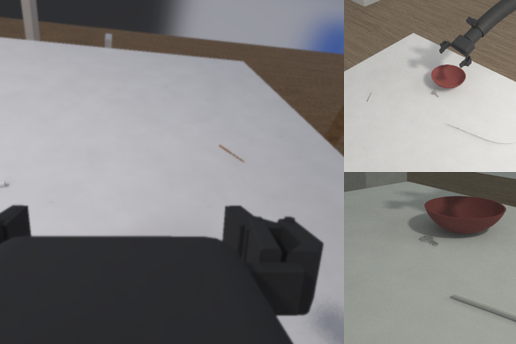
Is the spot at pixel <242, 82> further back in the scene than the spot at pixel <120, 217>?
Yes.

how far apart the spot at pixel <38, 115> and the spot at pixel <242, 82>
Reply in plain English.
The actual distance between the spot at pixel <38, 115> and the spot at pixel <242, 82> is close to 568 mm.

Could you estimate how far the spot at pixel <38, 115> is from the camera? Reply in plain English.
The distance between the lens and the spot at pixel <38, 115> is 515 mm.

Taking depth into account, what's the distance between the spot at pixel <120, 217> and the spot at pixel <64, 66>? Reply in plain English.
Between the spot at pixel <120, 217> and the spot at pixel <64, 66>, the distance is 539 mm.

